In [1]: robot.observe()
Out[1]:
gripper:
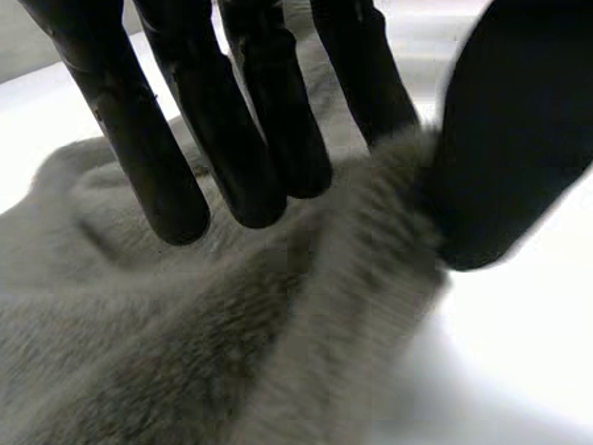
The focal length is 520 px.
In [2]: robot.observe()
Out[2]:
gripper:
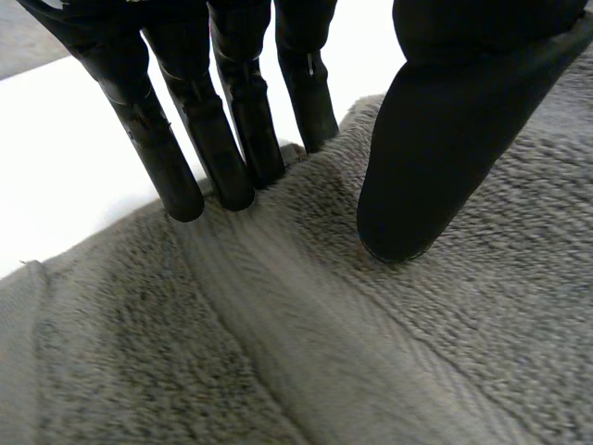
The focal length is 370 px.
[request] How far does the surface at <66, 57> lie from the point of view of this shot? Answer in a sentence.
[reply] It's roughly 0.449 m from the lens.
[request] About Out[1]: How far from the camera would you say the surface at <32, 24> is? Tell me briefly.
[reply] 0.790 m, roughly.
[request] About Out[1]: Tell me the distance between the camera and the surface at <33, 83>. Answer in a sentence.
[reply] It's 0.741 m away.
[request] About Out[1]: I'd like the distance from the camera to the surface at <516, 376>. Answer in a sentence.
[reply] The depth is 0.185 m.
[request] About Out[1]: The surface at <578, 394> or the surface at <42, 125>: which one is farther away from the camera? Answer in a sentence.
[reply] I'd go with the surface at <42, 125>.
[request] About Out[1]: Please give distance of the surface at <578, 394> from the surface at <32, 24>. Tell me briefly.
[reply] Somewhere around 0.861 m.
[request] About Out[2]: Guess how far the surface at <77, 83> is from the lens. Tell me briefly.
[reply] Depth: 0.365 m.
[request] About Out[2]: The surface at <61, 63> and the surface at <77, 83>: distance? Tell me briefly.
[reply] Somewhere around 0.104 m.
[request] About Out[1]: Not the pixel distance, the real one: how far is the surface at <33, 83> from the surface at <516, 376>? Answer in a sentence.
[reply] My estimate is 0.754 m.
